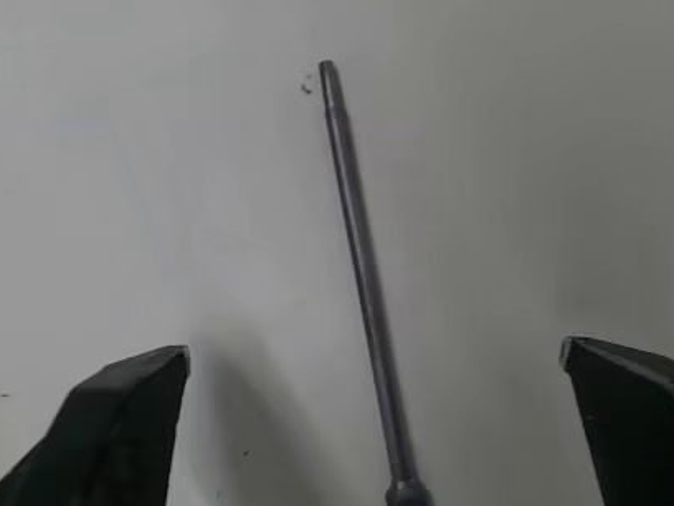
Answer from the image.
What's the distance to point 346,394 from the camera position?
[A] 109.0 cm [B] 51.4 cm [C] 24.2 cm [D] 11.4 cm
D
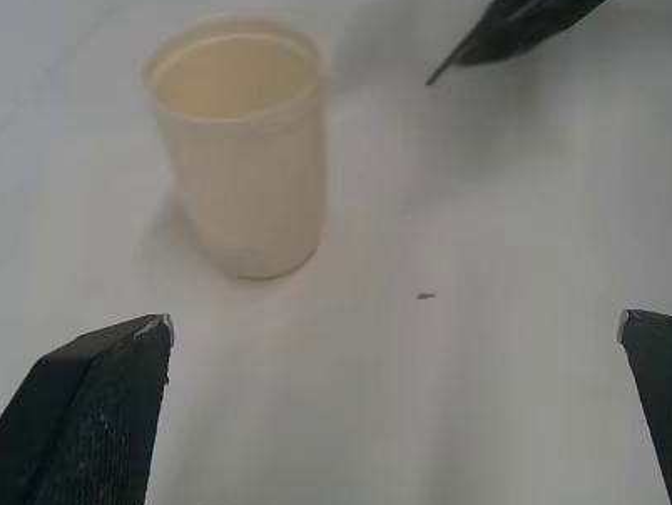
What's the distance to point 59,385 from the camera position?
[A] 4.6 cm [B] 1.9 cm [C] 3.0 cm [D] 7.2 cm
D
